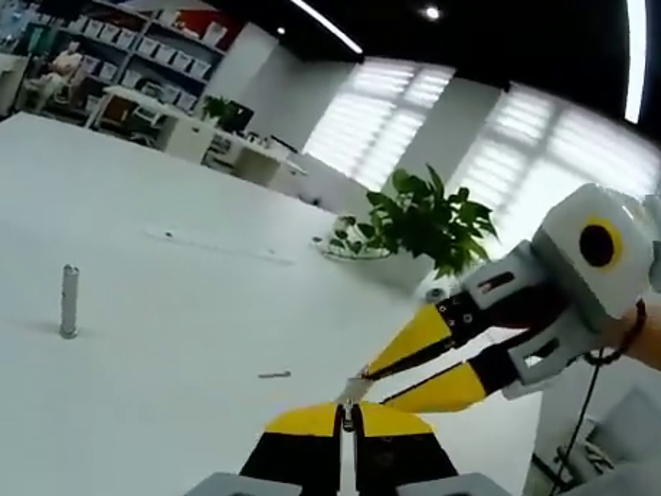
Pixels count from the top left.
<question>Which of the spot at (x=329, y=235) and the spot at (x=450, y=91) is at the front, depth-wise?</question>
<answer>the spot at (x=329, y=235)</answer>
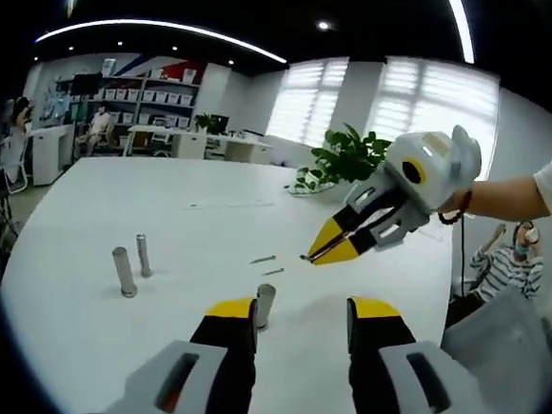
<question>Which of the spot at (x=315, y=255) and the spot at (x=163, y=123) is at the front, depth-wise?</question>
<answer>the spot at (x=315, y=255)</answer>
